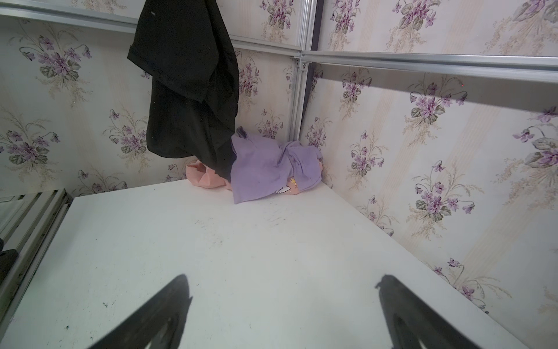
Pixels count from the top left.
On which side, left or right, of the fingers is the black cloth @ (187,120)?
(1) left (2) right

1

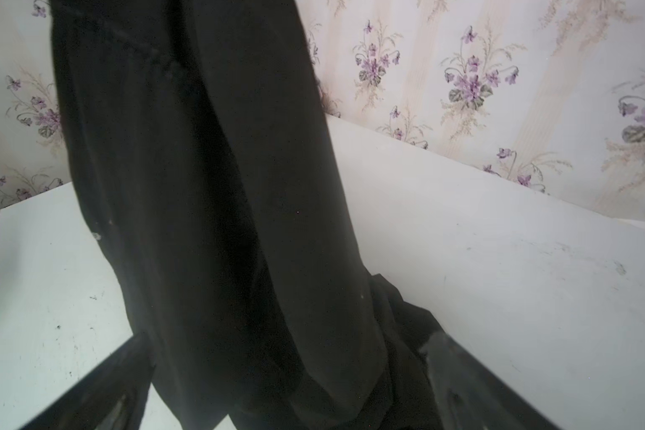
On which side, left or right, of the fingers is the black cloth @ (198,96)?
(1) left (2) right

1

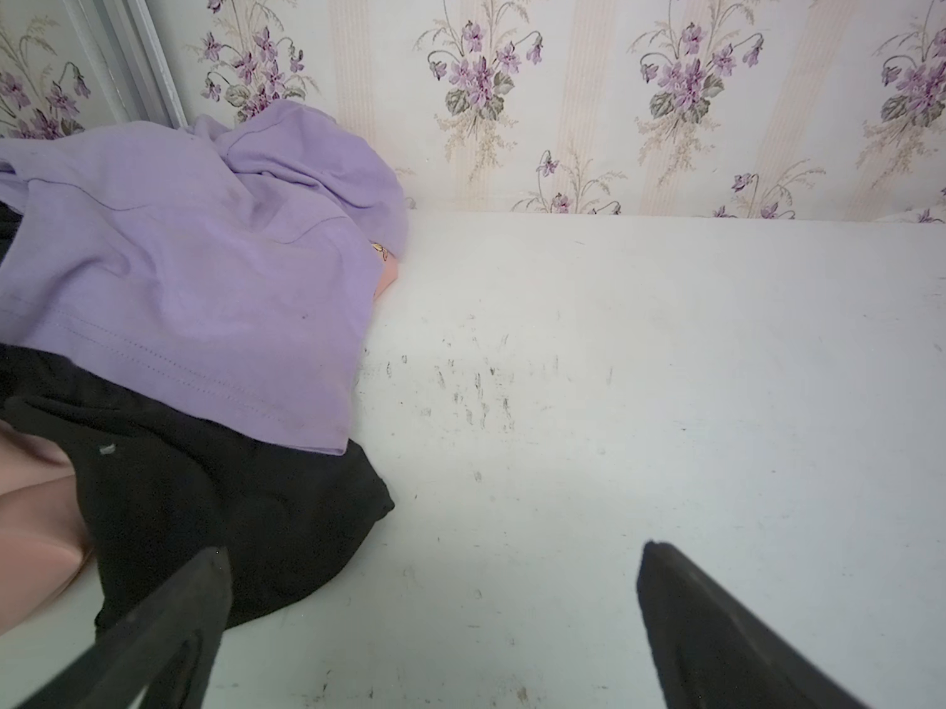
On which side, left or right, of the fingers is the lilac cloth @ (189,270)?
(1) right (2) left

2

